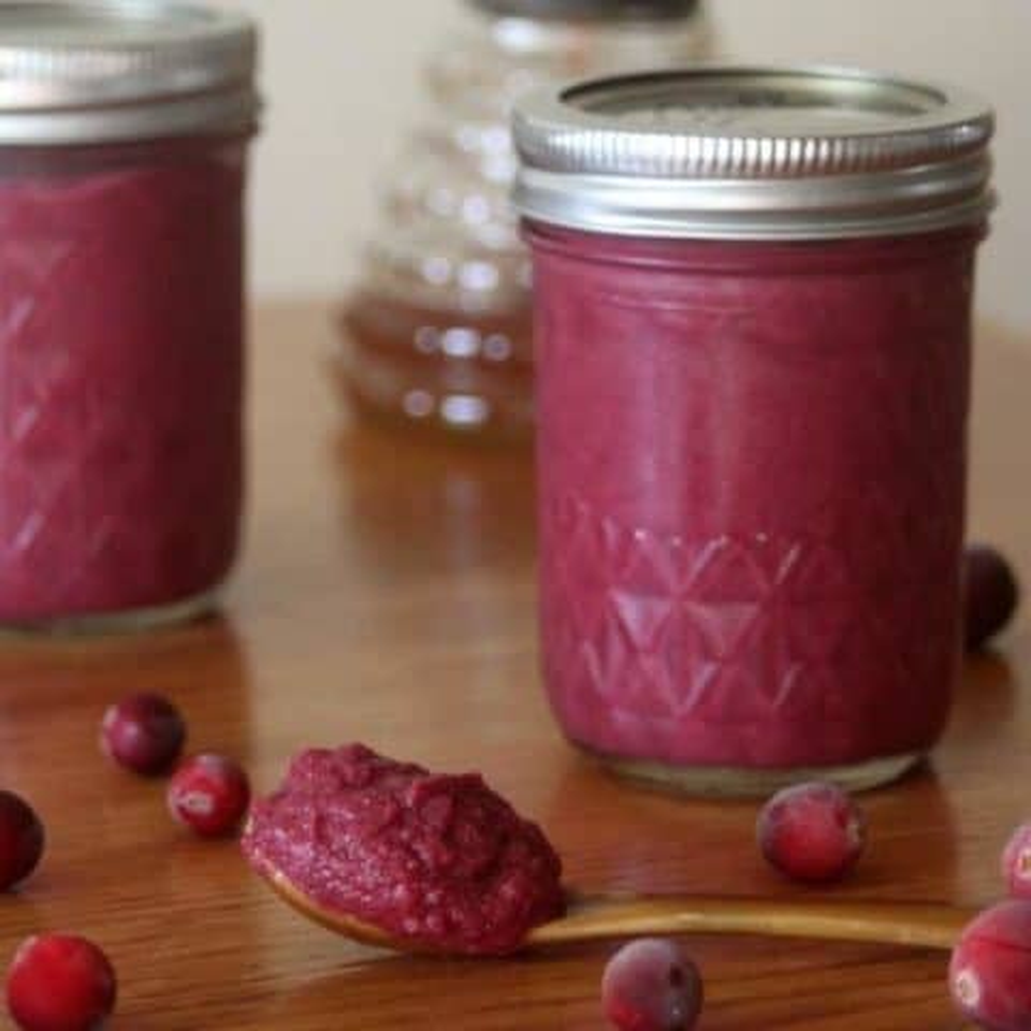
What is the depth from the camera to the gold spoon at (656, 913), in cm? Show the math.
Edges: (288, 904), (956, 945)
Physical size across the line of sight ~ 8.7 cm
Apparent size = sqrt((956 - 288)**2 + (945 - 904)**2) = 669 px
Focal length ~ 4600 px
Depth = focal length * physical size / apparent size = 4600 * 8.7 / 669 = 59.8 cm
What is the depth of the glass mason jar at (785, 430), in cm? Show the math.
Edges: (753, 68), (753, 796)
Physical size across the line of sight ~ 10.3 cm
Apparent size = 796 - 68 = 728 px
Depth = focal length * physical size / apparent size = 4600 * 10.3 / 728 = 65.1 cm
